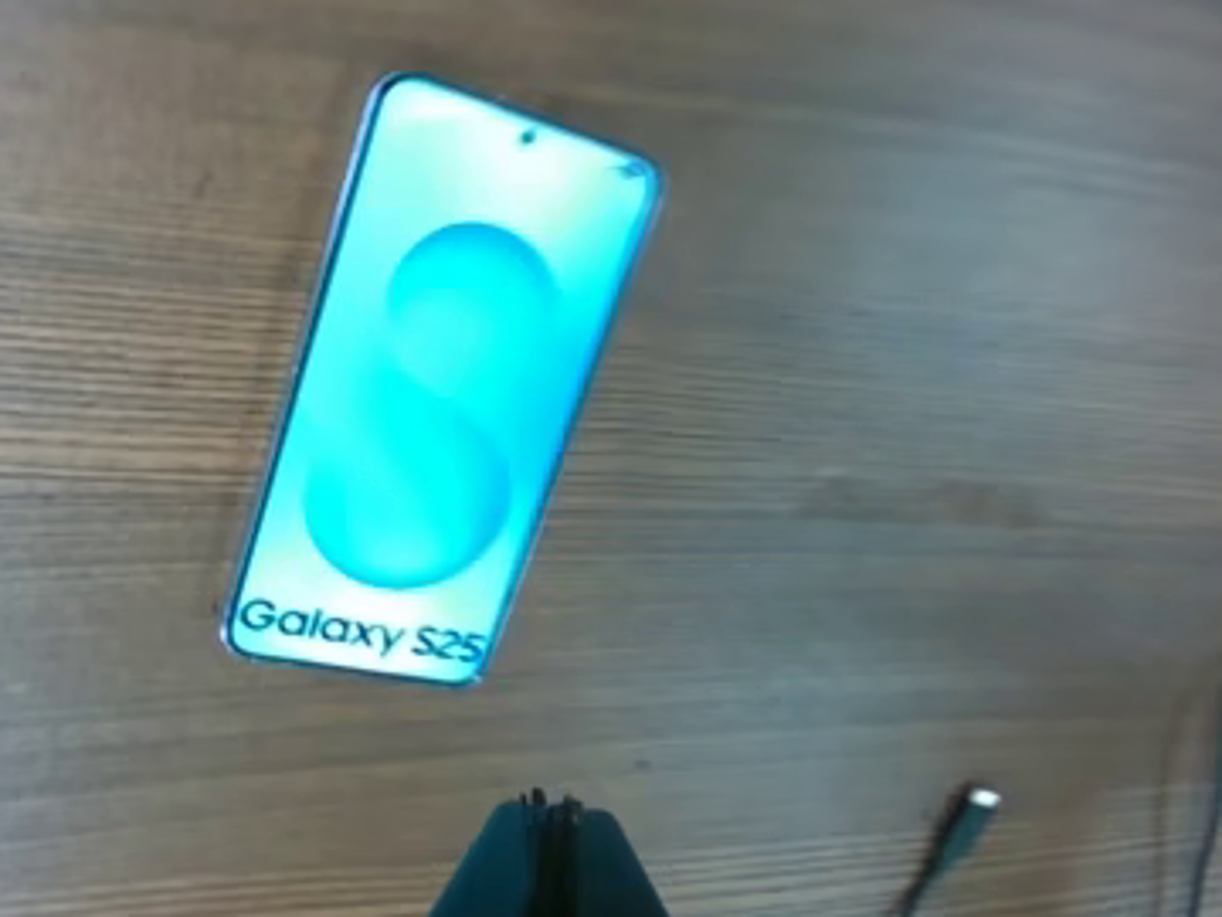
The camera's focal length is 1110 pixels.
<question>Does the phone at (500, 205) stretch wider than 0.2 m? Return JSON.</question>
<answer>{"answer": false}</answer>
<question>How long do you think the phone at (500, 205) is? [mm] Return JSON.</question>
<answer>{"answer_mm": 143}</answer>
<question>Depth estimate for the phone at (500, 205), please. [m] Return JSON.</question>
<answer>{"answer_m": 0.249}</answer>
